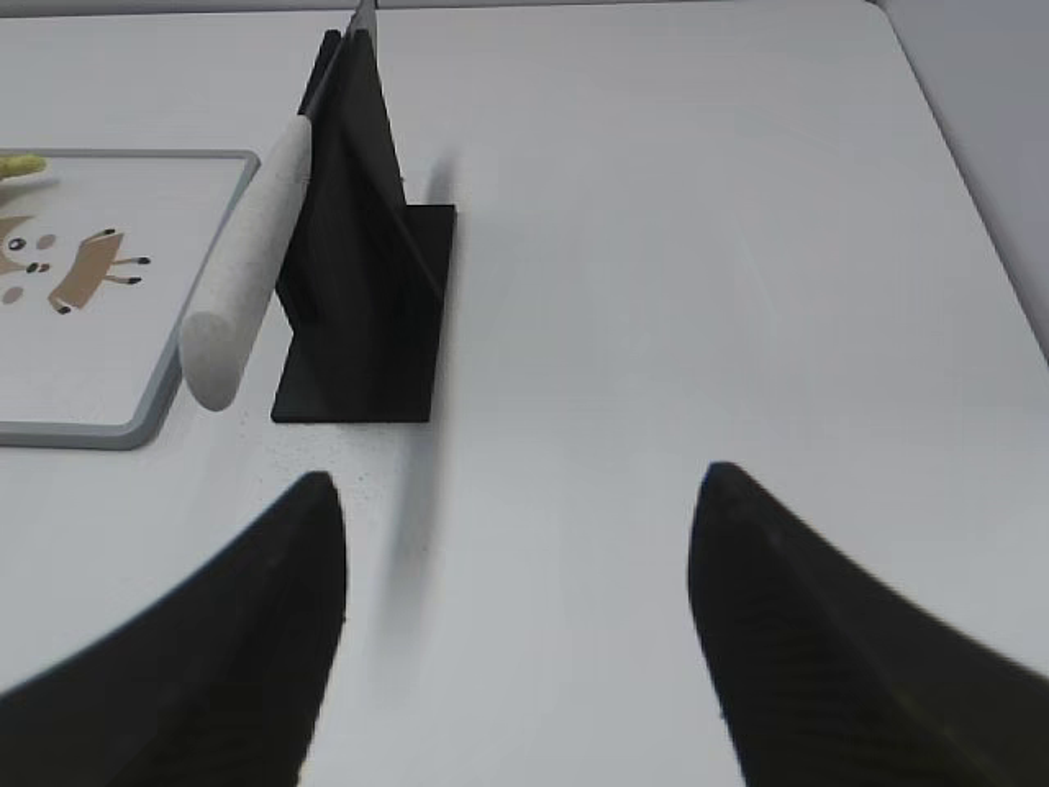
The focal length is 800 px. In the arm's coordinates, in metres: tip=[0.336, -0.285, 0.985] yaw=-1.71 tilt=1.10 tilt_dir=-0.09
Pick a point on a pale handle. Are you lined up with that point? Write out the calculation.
Pale handle: at (245, 263)
Spot straight below the gripper: below the image
Error right in the image ≈ -0.093 m
Error up in the image ≈ 0.132 m
Image right, in the arm's axes = (cos(yaw), sin(yaw)) = (cos(-1.71), sin(-1.71)) = (-0.139, -0.990)
Image up, in the arm's axes = (-sin(yaw), cos(yaw)) = (0.990, -0.139)
Move = error right · image right + error up · image up = -0.093 · (-0.139, -0.990) + 0.132 · (0.990, -0.139) = (0.144, 0.074) m
New position = tip + move = (0.336, -0.285) + (0.144, 0.074) = (0.480, -0.211) m
Length of the move = √(0.144² + 0.074²) = 0.162 m
Lined up (within 0.02 m)? 0.162 ≥ 0.02, so no
